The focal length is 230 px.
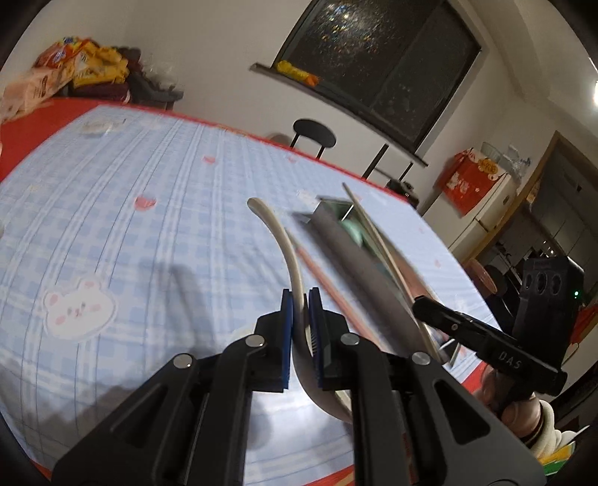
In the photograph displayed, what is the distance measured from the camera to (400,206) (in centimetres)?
72.9

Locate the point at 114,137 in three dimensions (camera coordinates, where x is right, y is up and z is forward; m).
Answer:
(-0.296, 0.165, 0.254)

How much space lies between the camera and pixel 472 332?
4.74 inches

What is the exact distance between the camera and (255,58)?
89.5 centimetres

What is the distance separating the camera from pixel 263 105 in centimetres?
110.2

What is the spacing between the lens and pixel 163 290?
0.155m

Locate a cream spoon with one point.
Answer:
(288, 247)

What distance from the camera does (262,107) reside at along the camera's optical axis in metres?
1.103

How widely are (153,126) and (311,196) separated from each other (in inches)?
13.43

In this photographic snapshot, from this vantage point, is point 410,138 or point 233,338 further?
point 410,138

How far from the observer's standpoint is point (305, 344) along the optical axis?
0.100 m

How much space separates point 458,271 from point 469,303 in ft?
0.478

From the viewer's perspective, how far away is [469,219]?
151.6 cm

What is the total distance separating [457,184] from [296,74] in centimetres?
158.4

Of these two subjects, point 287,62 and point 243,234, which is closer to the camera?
point 243,234

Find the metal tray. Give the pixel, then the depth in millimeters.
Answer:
[336,234], 303 millimeters

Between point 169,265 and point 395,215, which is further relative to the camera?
point 395,215

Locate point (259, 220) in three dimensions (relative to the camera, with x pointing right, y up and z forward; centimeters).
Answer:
(-4.9, 2.5, 28.4)

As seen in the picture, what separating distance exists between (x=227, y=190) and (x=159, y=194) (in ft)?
0.315
